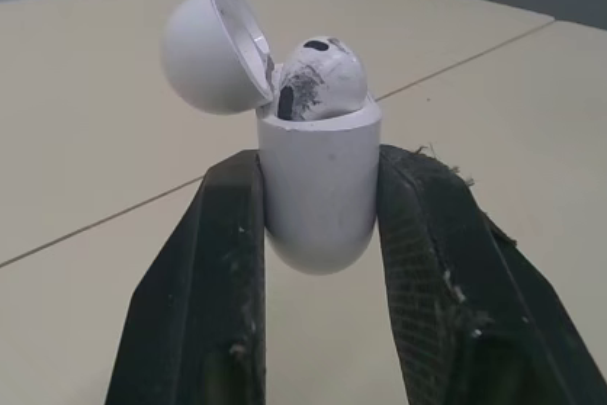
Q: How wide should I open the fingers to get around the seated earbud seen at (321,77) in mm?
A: 13
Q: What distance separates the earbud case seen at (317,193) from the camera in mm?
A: 84
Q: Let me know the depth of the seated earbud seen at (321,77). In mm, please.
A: 85
